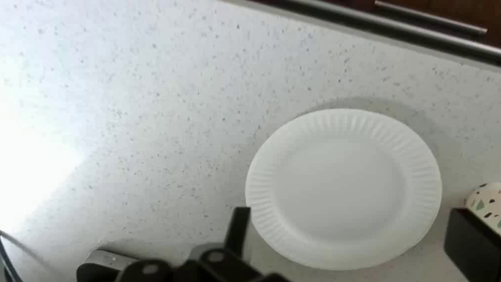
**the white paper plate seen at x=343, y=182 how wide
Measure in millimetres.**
I'd estimate 213mm.

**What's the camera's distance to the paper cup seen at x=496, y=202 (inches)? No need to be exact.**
I'd say 14in.

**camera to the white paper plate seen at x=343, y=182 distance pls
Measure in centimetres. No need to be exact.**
41cm or so.

